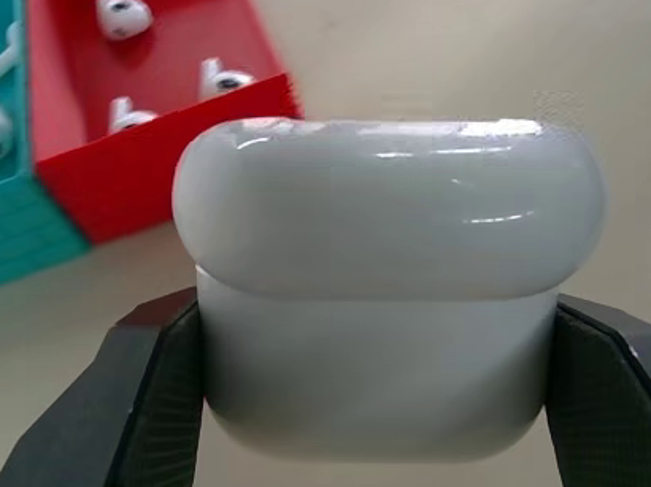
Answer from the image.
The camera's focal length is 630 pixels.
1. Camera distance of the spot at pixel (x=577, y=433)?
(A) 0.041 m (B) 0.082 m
(B) 0.082 m
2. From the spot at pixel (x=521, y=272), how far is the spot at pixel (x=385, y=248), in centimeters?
1.7 cm.
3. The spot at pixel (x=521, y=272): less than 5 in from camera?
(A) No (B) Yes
(B) Yes
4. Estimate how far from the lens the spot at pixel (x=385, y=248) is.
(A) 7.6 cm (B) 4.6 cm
(A) 7.6 cm
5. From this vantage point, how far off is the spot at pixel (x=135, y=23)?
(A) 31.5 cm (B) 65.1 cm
(A) 31.5 cm
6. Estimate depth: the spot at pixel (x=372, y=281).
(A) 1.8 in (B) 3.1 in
(B) 3.1 in
